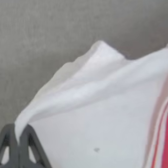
[request] Give me the depth of the spot at pixel 84,43. Answer in cm.
[reply] 28.3 cm
[request] Depth estimate for the spot at pixel 138,43, please. Answer in cm.
[reply] 29.8 cm
[request] Please report the distance between the lens and the spot at pixel 22,46. Answer in cm.
[reply] 26.4 cm
[request] Find the distance between the spot at pixel 50,31 and the camera. Answer in cm.
[reply] 27.8 cm
[request] Based on this photo, what's the distance between the spot at pixel 140,8 and the spot at pixel 84,43 (cm)?
[reply] 8.6 cm
[request] Find the depth of the spot at pixel 6,35. Answer in cm.
[reply] 26.5 cm
